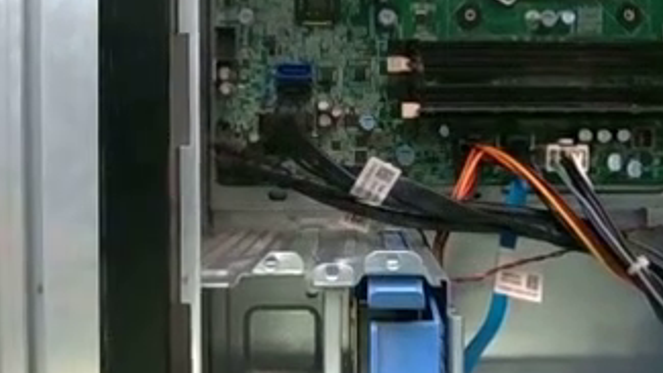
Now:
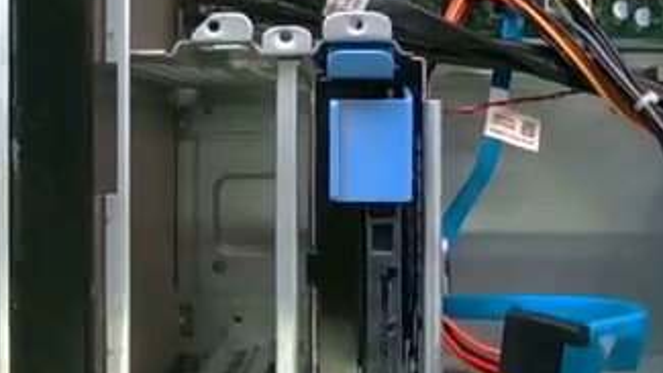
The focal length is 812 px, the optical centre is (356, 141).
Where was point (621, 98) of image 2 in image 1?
[615, 262]
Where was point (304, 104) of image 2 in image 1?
[347, 322]
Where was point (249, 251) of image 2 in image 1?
out of view
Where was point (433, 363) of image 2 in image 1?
out of view
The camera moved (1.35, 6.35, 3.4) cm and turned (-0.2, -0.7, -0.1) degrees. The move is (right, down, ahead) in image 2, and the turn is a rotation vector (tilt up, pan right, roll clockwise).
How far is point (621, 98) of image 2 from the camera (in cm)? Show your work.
Match in image 1: (615, 262)
Lens distortion: small
Corrected for the turn = (615, 262) rotated by (0.2, 0.7, 0.1) degrees = (626, 260)
Parallax in y = 260 - 98 = 162 px
Pixels from centre = 260 - 141 = 119 px
Depth = (focal length * move down - pixels from centre * move ahead) / parallax = (812 * 6.35 - 119 * 3.4) / 162 = (5156.2 - 404.6) / 162 = 4751.6 / 162 = 29.3 cm
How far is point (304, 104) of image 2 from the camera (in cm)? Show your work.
Match in image 1: (347, 322)
Lens distortion: small
Corrected for the turn = (347, 322) rotated by (0.2, 0.7, 0.1) degrees = (357, 319)
Parallax in y = 319 - 104 = 215 px
Pixels from centre = 319 - 141 = 178 px
Depth = (focal length * move down - pixels from centre * move ahead) / parallax = (812 * 6.35 - 178 * 3.4) / 215 = (5156.2 - 605.2) / 215 = 4551 / 215 = 21.2 cm
